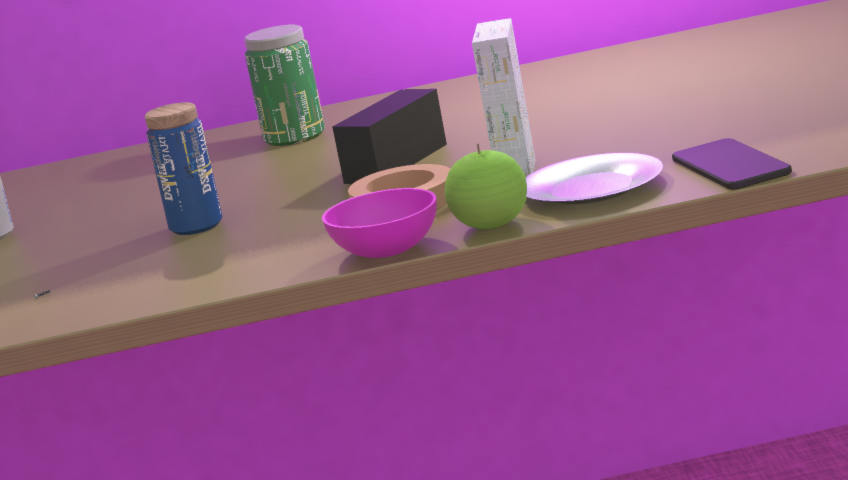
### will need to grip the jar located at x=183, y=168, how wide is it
0.2 feet

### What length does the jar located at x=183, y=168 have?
0.5 feet

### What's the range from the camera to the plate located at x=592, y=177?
7.0 feet

